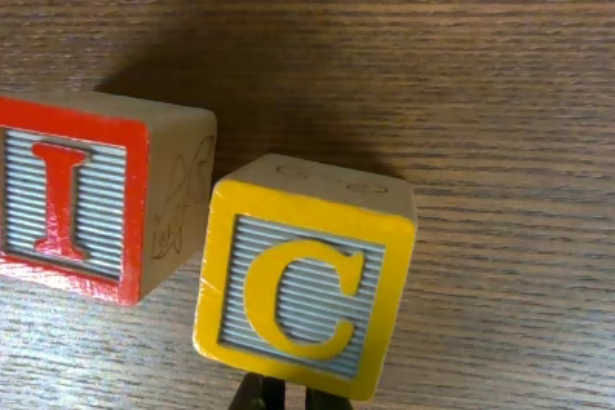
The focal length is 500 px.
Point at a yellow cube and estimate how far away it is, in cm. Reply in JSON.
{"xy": [312, 224], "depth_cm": 7.2}
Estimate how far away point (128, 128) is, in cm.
7.4
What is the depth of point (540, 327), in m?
0.097
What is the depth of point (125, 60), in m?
0.103
